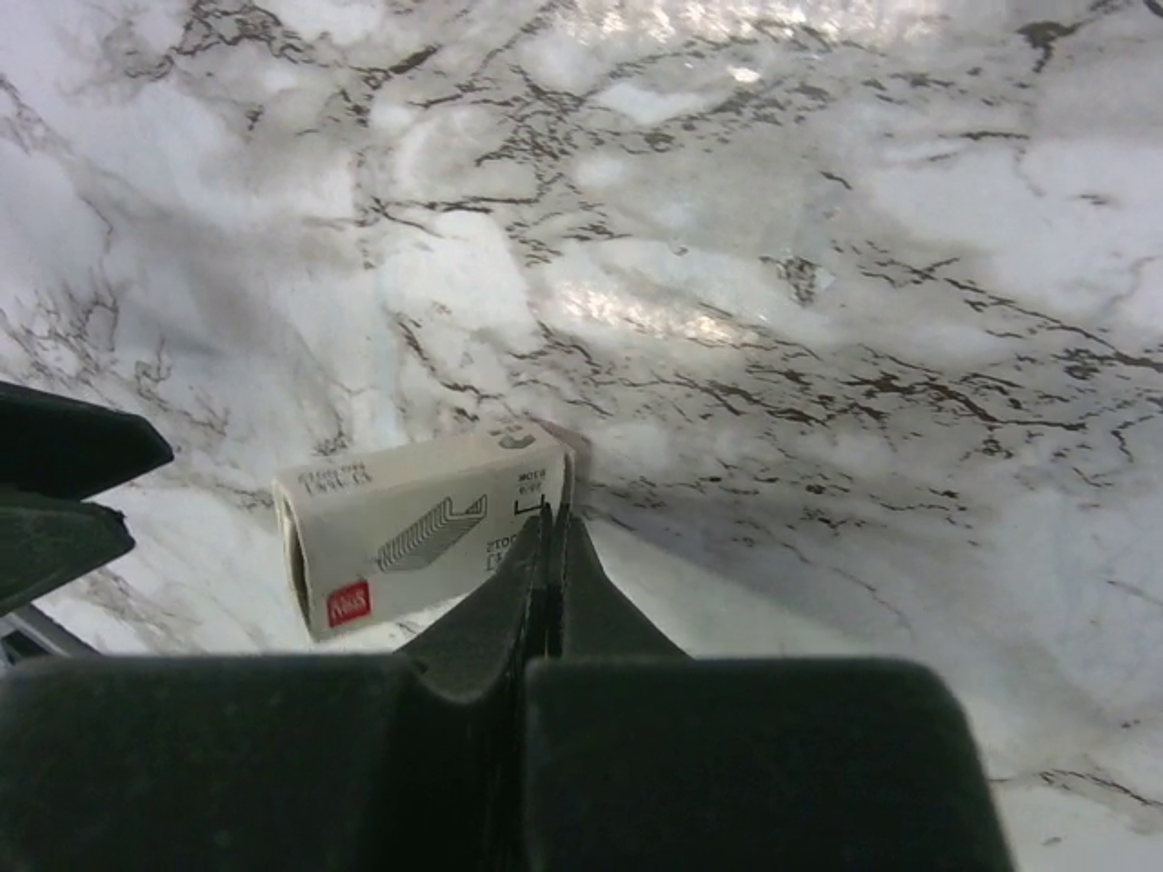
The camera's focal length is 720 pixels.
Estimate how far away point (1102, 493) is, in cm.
10.5
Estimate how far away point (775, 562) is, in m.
0.140
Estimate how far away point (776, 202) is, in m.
0.113
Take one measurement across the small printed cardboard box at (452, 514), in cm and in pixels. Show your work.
Real size: about 5.9 cm
Opposite edges: (286, 559), (571, 483)
Apparent size = sqrt((571 - 286)^2 + (559 - 483)^2) = 295 px
